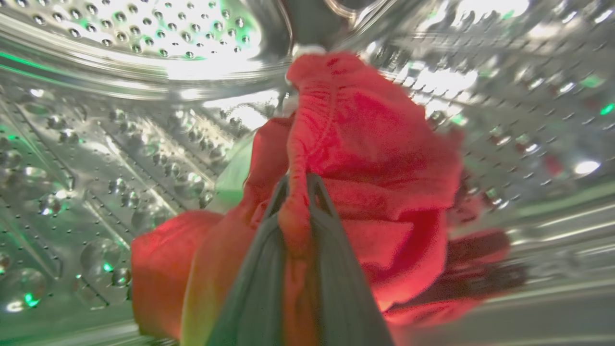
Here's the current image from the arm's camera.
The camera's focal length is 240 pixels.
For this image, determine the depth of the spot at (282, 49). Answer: 0.31 m
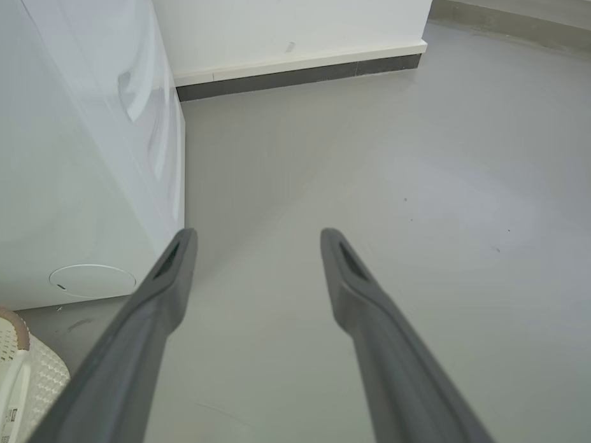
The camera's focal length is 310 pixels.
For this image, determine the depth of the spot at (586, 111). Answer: 0.85 m
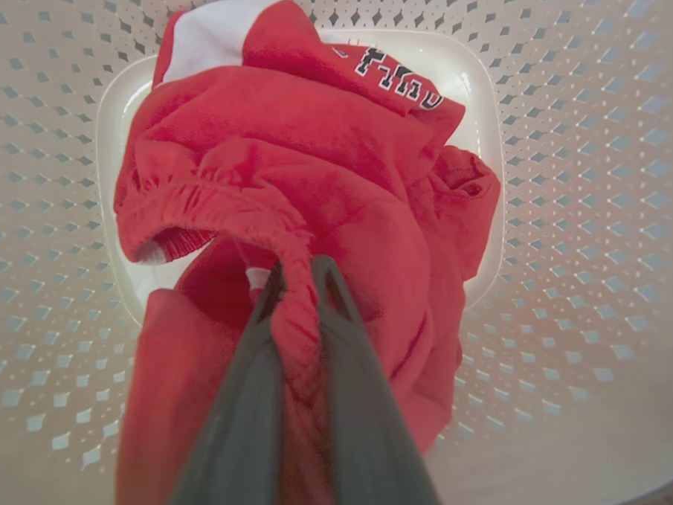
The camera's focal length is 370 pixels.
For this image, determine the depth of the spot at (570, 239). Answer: 0.21 m
